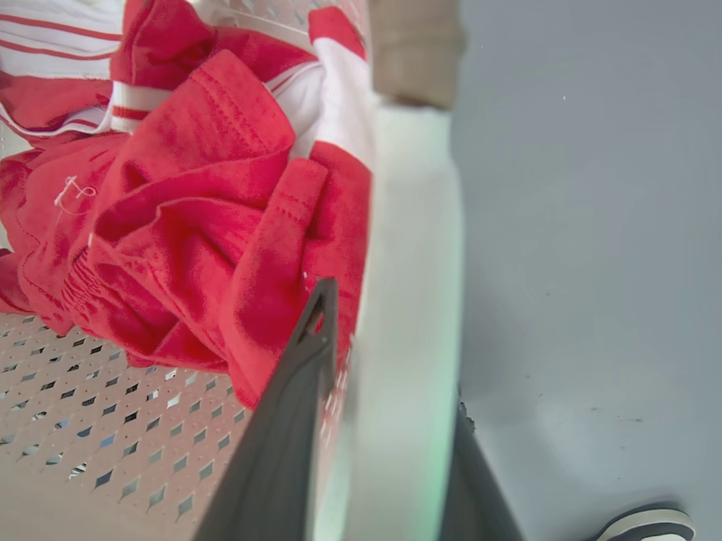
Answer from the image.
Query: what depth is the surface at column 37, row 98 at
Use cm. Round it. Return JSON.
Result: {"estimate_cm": 20}
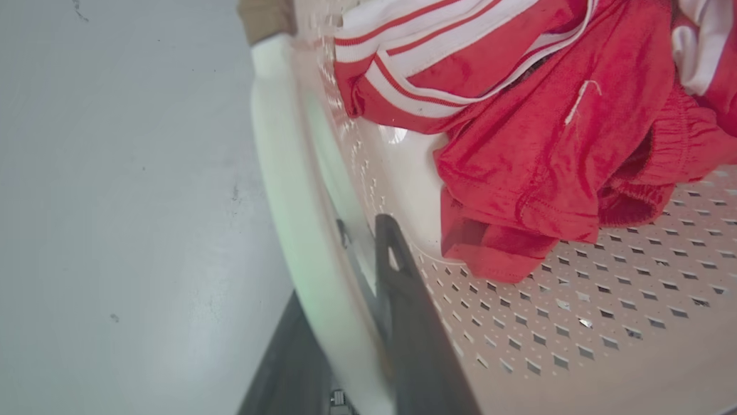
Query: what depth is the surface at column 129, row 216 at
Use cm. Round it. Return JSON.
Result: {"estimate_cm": 50}
